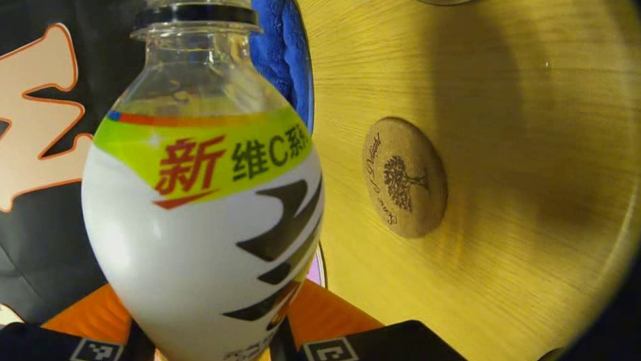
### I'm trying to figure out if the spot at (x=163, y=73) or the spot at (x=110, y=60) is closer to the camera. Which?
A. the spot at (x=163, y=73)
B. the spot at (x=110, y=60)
A

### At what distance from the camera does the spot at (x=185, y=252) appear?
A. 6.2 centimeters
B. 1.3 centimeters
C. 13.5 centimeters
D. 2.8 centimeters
A

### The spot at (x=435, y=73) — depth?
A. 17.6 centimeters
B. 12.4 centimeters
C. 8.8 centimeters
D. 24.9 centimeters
A

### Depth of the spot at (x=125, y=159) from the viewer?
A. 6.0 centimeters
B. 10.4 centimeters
A

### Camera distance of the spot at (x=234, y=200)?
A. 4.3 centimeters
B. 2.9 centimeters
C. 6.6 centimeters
C

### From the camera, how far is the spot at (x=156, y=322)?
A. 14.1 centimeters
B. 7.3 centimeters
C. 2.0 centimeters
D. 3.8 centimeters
B

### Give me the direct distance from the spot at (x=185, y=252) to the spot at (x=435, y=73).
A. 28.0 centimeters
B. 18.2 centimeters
B

